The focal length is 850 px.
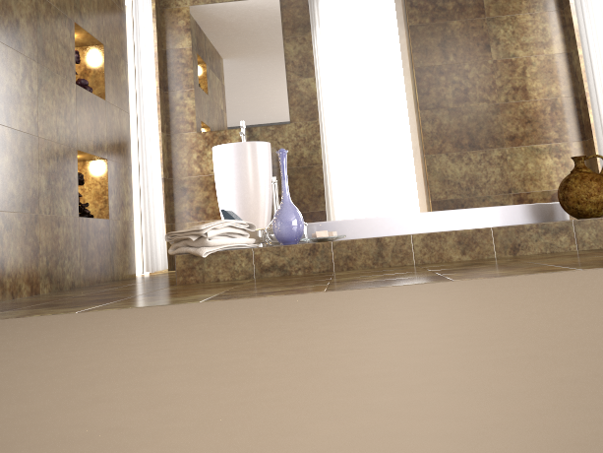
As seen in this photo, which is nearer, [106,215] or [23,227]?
[23,227]

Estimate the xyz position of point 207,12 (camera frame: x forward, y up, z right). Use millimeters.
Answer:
(6954, 1768, -796)

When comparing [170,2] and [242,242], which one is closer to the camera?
[242,242]

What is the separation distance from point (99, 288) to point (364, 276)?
168 centimetres

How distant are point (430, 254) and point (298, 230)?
56 cm

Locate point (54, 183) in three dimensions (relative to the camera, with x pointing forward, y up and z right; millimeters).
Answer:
(4212, 208, -1209)

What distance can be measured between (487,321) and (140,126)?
16.0 feet

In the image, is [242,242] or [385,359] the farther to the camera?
[242,242]

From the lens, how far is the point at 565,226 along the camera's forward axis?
3625mm

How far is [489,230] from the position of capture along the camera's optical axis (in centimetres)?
364

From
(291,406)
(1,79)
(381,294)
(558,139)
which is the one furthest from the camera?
(558,139)

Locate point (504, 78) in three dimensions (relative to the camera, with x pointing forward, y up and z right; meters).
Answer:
(6.82, 1.18, 1.64)

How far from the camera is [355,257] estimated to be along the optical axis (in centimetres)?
367

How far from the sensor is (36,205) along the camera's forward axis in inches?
156

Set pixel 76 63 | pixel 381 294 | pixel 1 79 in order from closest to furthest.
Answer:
pixel 381 294
pixel 1 79
pixel 76 63

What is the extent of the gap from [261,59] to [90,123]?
2.39 m

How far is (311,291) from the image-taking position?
2363mm

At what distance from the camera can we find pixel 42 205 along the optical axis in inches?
159

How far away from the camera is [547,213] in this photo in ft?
13.3

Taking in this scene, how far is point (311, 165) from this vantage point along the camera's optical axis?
6.90 meters

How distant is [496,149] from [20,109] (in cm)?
414

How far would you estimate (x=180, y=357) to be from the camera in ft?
3.85

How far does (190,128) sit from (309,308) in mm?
5307
